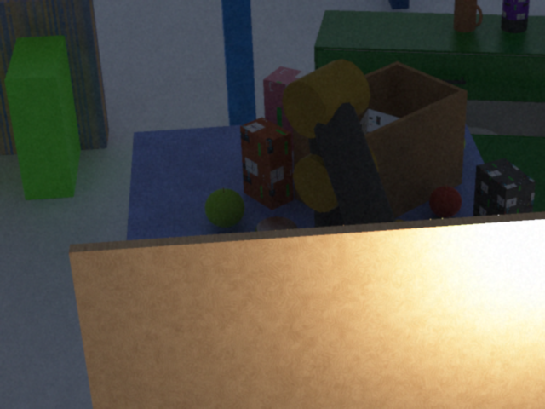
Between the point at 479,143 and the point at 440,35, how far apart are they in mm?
385

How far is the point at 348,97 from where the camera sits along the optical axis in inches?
80.10

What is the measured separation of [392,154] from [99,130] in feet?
7.34

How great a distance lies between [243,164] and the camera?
242.8 centimetres

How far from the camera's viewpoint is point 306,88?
200.9 centimetres

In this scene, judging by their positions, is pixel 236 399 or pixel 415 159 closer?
pixel 236 399

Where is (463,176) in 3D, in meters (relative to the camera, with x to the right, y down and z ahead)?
(0.413, -0.060, 2.498)

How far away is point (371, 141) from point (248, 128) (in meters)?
0.29

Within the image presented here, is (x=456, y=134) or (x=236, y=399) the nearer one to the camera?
(x=236, y=399)

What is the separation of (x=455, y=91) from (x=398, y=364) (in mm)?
845

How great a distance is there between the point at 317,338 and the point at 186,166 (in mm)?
998

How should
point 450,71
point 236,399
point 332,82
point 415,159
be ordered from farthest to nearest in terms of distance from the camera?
point 450,71 > point 415,159 > point 332,82 > point 236,399

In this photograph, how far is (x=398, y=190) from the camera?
2336mm

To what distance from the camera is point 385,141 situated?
2.25 metres

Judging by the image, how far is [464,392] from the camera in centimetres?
172.9

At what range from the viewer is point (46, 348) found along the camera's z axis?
3.36 meters

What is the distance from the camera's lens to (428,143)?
7.683 feet

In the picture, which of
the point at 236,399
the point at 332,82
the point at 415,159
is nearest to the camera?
the point at 236,399

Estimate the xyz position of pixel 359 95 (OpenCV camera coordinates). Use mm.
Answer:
(155, -193, 2055)

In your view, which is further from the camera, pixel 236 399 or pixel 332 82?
pixel 332 82

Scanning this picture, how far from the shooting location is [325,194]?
2.09 meters

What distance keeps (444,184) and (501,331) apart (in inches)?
31.23

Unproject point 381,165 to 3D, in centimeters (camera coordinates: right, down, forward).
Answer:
(21.3, -7.6, 226.8)
